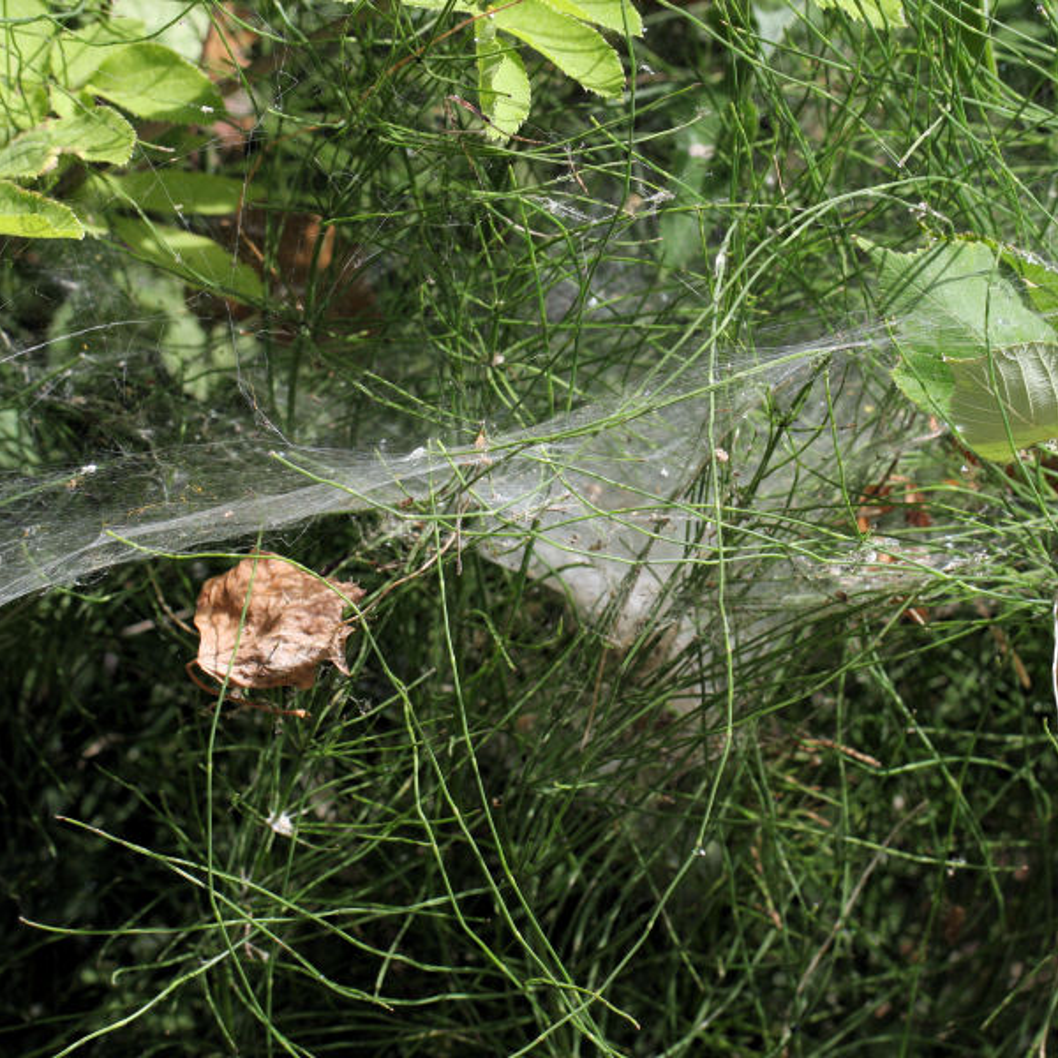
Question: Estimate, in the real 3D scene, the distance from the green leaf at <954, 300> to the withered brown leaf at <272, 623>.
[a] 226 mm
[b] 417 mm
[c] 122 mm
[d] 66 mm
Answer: [a] 226 mm

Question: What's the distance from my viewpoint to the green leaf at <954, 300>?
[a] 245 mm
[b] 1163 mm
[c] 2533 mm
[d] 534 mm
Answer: [d] 534 mm

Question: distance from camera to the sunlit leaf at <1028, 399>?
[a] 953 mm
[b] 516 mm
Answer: [b] 516 mm

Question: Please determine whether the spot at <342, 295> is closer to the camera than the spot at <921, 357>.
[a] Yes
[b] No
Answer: [b] No

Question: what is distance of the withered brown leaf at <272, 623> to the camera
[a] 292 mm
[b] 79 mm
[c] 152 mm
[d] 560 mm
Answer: [d] 560 mm

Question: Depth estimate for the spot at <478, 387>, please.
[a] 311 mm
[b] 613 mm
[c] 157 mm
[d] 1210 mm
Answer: [b] 613 mm

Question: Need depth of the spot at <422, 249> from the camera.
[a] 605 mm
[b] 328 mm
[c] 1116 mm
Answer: [a] 605 mm

